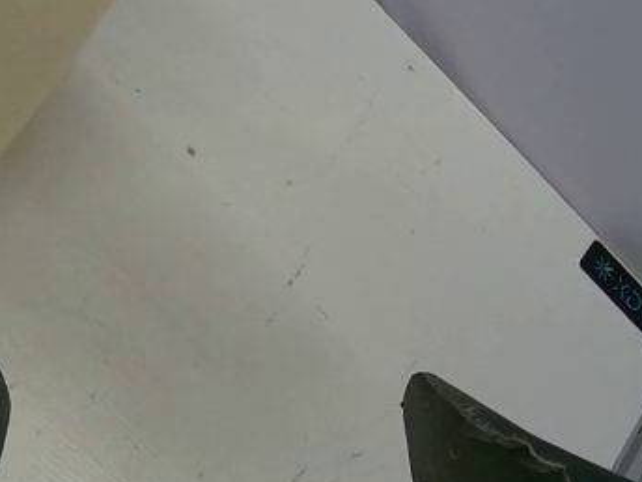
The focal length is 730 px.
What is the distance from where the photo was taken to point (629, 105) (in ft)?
1.834

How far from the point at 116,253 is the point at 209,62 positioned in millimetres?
164

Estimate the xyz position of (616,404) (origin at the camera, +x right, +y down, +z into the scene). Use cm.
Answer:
(23.0, 12.9, 59.0)

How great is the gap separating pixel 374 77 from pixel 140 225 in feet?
0.758

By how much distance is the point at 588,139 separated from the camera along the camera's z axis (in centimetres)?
59.7

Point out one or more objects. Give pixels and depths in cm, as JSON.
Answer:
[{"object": "small dark rectangular label", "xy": [628, 297], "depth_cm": 63.1}]

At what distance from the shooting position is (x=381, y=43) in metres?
0.609

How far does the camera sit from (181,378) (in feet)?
1.480

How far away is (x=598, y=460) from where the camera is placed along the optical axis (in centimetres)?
56.6

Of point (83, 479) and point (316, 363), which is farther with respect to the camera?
point (316, 363)

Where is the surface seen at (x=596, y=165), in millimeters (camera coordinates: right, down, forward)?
(214, -58, 607)

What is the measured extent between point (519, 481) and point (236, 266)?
405 millimetres

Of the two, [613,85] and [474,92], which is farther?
[474,92]

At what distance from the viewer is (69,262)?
446 millimetres

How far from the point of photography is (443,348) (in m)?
0.540

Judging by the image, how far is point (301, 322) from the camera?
1.637ft

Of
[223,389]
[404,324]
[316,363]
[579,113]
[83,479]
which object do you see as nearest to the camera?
[83,479]

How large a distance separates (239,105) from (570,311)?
30.5 centimetres
